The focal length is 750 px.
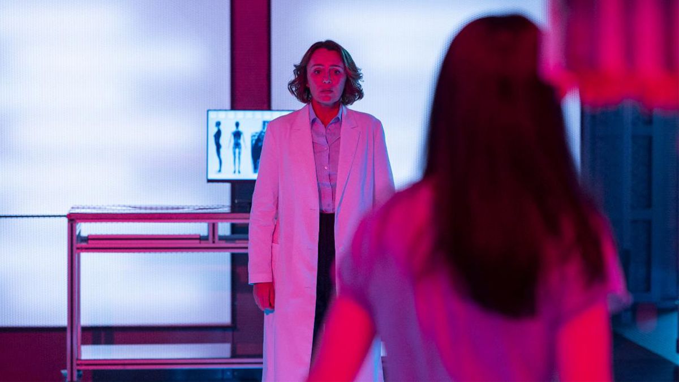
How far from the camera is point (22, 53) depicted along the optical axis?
447cm

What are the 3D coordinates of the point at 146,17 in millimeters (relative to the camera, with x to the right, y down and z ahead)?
(-1152, -1032, 4500)

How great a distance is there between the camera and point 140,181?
450 centimetres

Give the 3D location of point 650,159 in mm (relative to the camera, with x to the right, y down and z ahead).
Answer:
(2428, -247, 5883)

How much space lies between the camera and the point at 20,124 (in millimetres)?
4488

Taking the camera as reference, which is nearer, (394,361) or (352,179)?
(394,361)

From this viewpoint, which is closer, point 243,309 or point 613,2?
point 243,309

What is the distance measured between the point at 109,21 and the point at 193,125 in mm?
795

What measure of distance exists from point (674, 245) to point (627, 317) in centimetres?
81

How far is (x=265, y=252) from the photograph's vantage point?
9.18 ft

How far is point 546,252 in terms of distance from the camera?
0.85m

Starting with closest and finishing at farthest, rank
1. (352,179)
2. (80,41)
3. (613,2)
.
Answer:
1. (352,179)
2. (80,41)
3. (613,2)

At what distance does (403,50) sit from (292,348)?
2.36 m

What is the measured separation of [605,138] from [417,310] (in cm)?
521

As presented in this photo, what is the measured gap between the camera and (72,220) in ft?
12.0

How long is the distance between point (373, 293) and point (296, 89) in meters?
2.18

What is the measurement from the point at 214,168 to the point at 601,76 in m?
3.01

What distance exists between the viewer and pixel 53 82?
4484 mm

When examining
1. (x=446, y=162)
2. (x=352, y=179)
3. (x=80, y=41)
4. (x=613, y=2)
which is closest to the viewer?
(x=446, y=162)

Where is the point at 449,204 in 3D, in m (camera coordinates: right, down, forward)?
(0.13, 0.02, 0.87)

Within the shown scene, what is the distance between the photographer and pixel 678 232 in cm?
591

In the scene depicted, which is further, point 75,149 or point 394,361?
point 75,149

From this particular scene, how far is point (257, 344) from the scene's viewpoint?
4.41m
